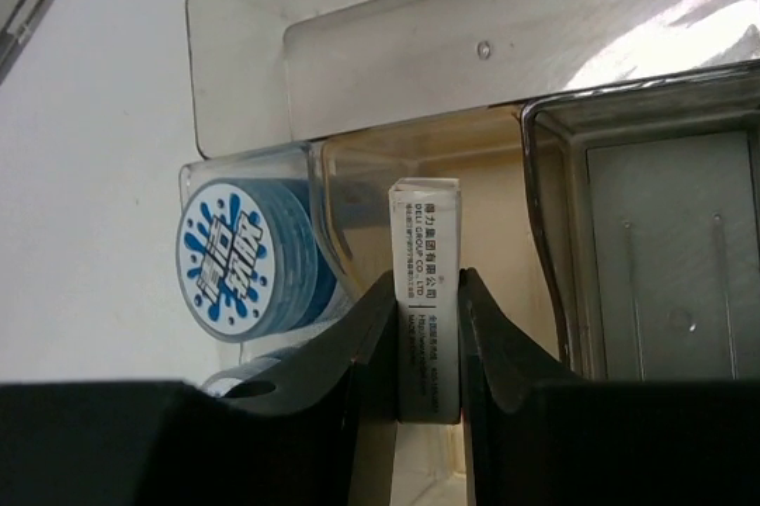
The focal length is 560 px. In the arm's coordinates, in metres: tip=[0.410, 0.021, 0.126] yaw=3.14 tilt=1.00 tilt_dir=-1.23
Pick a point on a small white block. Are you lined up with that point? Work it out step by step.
Small white block: pixel (424, 234)
Where the gripper would land if it went straight down: (547, 262)
Error right in the image ~ 0.015 m, ignoring height (the point only appears left of the landing spot because of the viewpoint)
Error up in the image ~ 0.013 m
Image right, in the arm's axes = (cos(yaw), sin(yaw)) = (cos(3.14), sin(3.14)) = (-1.000, 0.002)
Image up, in the arm's axes = (-sin(yaw), cos(yaw)) = (-0.002, -1.000)
Move = error right * image right + error up * image up = 0.015 * (-1.000, 0.002) + 0.013 * (-0.002, -1.000) = (-0.015, -0.013) m
Goal = tip + move = (0.410, 0.021) + (-0.015, -0.013) = (0.395, 0.008) m
Distance to move = sqrt((-0.015)**2 + (-0.013)**2) = 0.01985 m
Lined up (within 0.02 m)? 0.01985 < 0.02, so yes
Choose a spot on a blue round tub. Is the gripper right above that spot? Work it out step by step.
Blue round tub: pixel (240, 255)
Where the gripper would land if it went straight down: (547, 262)
Error right in the image ~ -0.093 m
Error up in the image ~ 0.006 m
Image right, in the arm's axes = (cos(yaw), sin(yaw)) = (cos(3.14), sin(3.14)) = (-1.000, 0.002)
Image up, in the arm's axes = (-sin(yaw), cos(yaw)) = (-0.002, -1.000)
Move = error right * image right + error up * image up = -0.093 * (-1.000, 0.002) + 0.006 * (-0.002, -1.000) = (0.093, -0.006) m
Goal = tip + move = (0.410, 0.021) + (0.093, -0.006) = (0.503, 0.015) m
Distance to move = sqrt(0.093**2 + (-0.006)**2) = 0.093 m
Lined up (within 0.02 m)? 0.093 >= 0.02, so no
